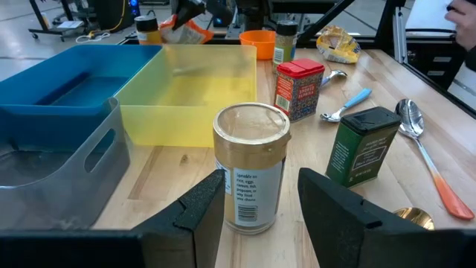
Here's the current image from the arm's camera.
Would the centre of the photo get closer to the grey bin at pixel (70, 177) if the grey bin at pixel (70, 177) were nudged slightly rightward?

yes

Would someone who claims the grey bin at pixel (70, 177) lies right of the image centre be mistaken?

yes

